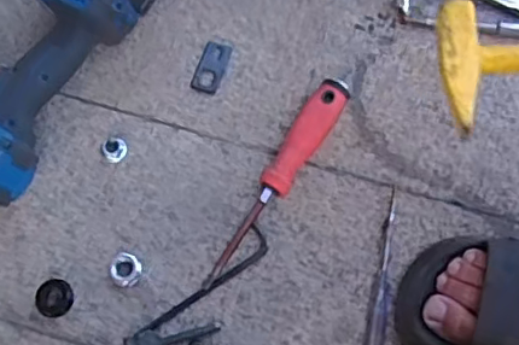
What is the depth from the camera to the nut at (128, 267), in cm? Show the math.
Edges: (125, 252), (125, 288)
Real size parallel to the image plane ≈ 3.0 cm
Apparent size = 288 − 252 = 36 px
Focal length ≈ 700 px
Distance from the camera = focal length × real size ÷ apparent size = 700 × 3.0 ÷ 36 = 58.3 cm
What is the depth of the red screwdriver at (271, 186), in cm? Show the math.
Edges: (341, 81), (203, 287)
Real size parallel to the image plane ≈ 21.4 cm
Apparent size = √((341 − 203)² + (287 − 81)²) = 248 px
Distance from the camera = focal length × real size ÷ apparent size = 700 × 21.4 ÷ 248 = 60.4 cm
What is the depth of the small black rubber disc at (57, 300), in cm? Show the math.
Edges: (54, 278), (54, 318)
Real size parallel to the image plane ≈ 3.3 cm
Apparent size = 318 − 278 = 40 px
Distance from the camera = focal length × real size ÷ apparent size = 700 × 3.3 ÷ 40 = 57.8 cm
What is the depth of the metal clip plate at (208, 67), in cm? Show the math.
Edges: (222, 42), (202, 92)
Real size parallel to the image plane ≈ 5.1 cm
Apparent size = √((222 − 202)² + (92 − 42)²) = 54 px
Distance from the camera = focal length × real size ÷ apparent size = 700 × 5.1 ÷ 54 = 66.1 cm
